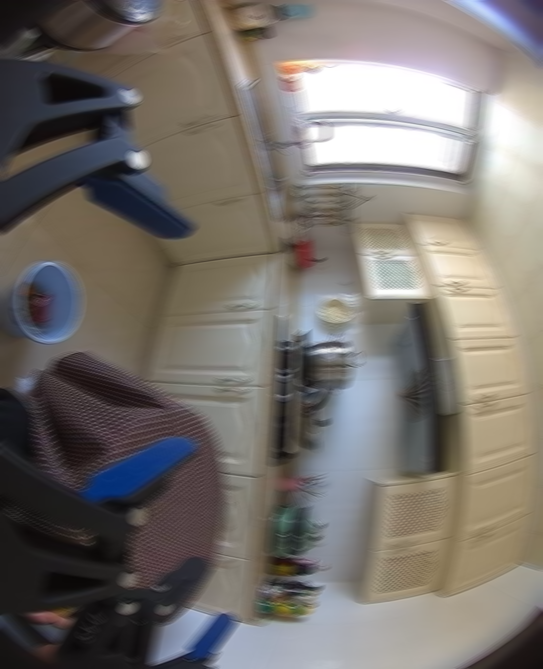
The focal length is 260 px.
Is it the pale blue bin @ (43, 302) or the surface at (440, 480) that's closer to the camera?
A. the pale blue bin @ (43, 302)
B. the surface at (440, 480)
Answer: A
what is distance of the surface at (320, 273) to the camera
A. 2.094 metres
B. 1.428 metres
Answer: A
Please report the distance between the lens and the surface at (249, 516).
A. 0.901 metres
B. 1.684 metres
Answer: A
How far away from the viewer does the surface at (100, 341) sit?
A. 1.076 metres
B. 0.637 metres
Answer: A
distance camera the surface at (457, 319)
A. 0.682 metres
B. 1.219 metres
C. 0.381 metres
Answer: B
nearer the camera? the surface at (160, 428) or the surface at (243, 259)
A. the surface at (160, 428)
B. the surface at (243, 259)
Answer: A
